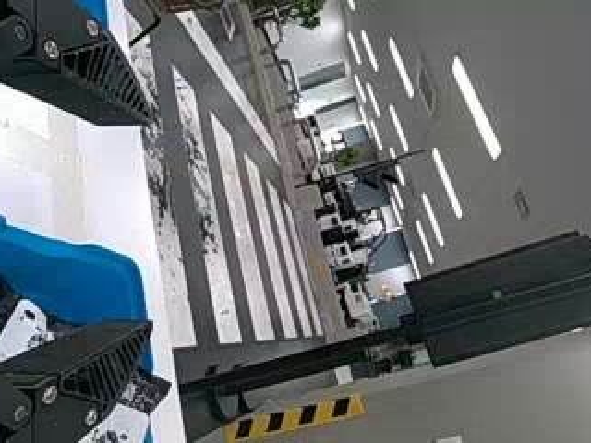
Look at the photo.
Next, the distance between the spot at pixel [436, 154] and the spot at pixel [449, 185]. [m] Answer in JSON. -> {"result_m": 0.57}
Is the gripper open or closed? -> The gripper is open, with a wide gap between its two fingers.
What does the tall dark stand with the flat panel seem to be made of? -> It seems to be made of metal, perhaps with some plastic parts.
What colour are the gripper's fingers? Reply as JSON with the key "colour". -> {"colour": "black"}
Work out how far the spot at [19, 327] is from the camera's viewpoint. [m] Answer in JSON. -> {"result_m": 0.30}
